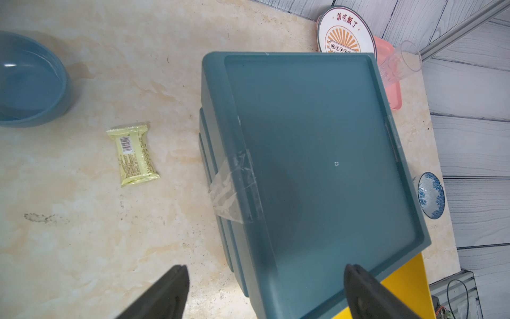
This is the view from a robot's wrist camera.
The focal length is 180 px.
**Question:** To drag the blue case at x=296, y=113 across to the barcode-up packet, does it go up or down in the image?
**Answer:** Down

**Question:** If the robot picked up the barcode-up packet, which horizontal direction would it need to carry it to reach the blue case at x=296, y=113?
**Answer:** Right

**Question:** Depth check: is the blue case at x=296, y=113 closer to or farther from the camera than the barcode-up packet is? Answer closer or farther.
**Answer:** Closer

